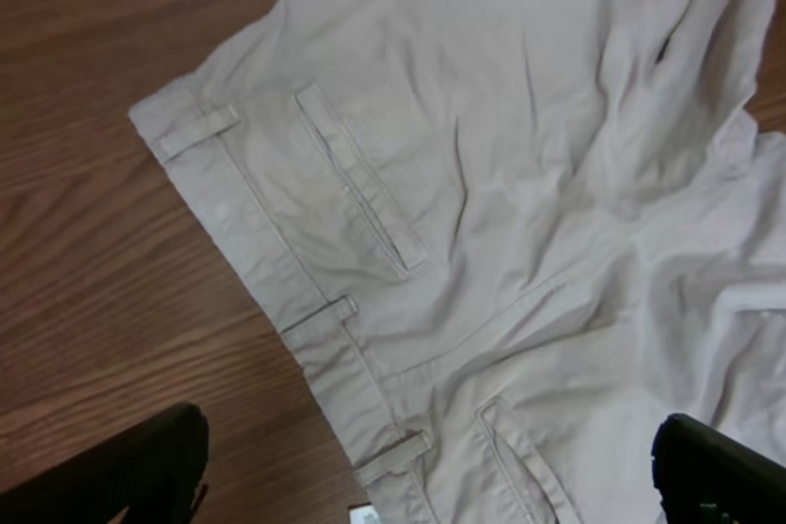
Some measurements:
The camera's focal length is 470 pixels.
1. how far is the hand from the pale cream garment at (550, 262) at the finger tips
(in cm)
27.4
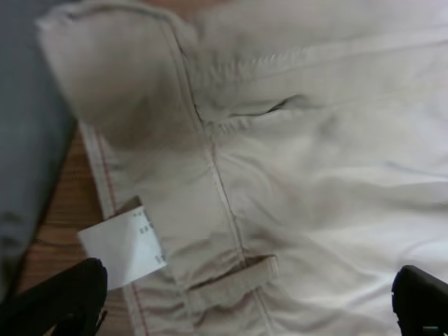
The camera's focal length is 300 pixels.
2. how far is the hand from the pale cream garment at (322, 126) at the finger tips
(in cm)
12.0
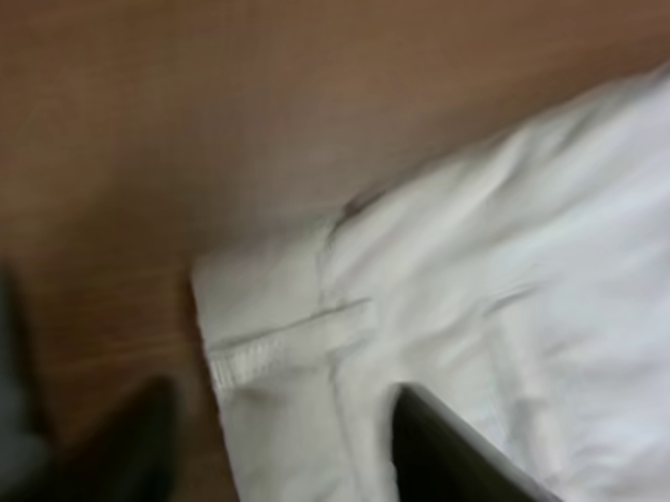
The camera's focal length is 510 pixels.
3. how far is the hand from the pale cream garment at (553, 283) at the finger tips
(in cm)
13.3
